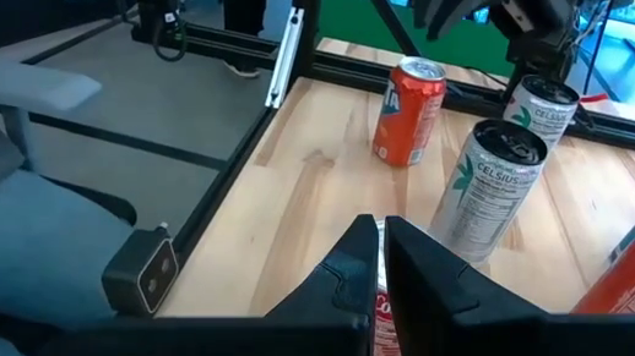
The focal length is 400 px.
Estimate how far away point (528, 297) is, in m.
0.372
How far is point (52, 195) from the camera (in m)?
0.460
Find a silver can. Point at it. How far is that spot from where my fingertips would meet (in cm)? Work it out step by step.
Where the fingertips would meet: at (389, 236), depth ≈ 10.9 cm
Silver can: at (504, 152), depth ≈ 27.4 cm
Forward = object depth − fingertip depth = 27.4 − 10.9 = 16.5 cm
Right of the fingertips ≈ 9.5 cm
Down from the fingertips ≈ -2.9 cm
Distance = √(forward² + right² + down²) = √(16.5² + 9.5² + (-2.9)²) = 19.3 cm
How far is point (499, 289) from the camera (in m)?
0.067
